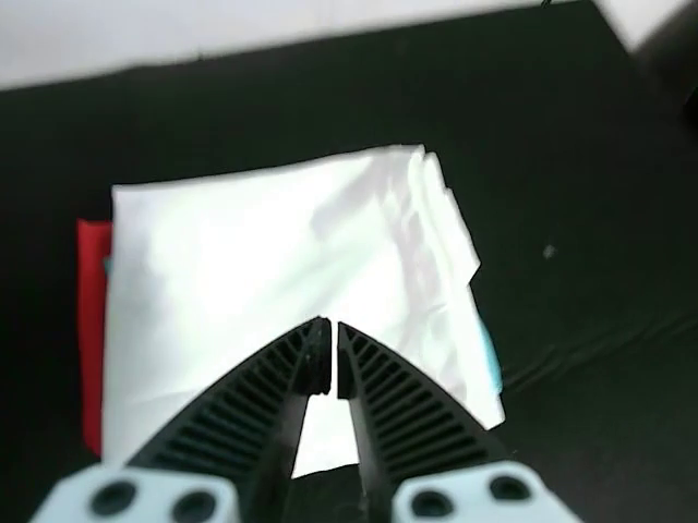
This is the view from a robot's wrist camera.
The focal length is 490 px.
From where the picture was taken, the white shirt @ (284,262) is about 324mm away.
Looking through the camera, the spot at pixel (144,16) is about 367mm away.
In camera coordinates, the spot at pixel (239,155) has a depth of 360mm.
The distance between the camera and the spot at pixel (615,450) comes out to 308mm.
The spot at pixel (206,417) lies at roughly 95mm from the camera.
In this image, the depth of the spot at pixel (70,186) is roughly 342mm.
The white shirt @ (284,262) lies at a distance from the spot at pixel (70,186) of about 158mm.
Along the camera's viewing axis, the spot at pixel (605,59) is 420mm out.
